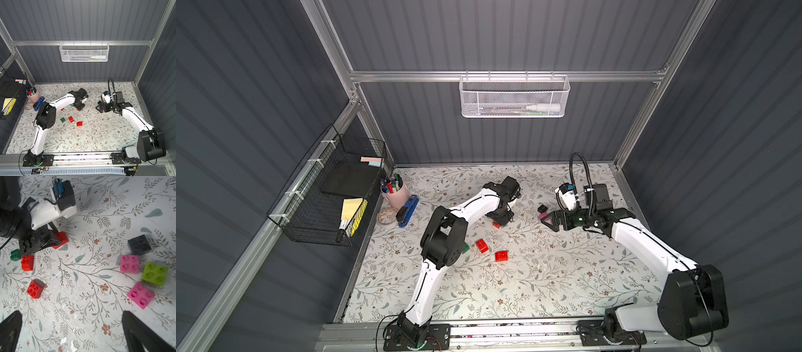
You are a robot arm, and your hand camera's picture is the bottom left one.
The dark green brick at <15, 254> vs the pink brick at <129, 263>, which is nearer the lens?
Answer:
pink brick
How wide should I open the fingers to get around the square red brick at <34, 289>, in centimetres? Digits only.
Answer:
4.2
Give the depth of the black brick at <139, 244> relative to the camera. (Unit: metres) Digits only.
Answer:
0.204
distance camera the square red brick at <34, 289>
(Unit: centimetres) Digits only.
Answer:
28.3
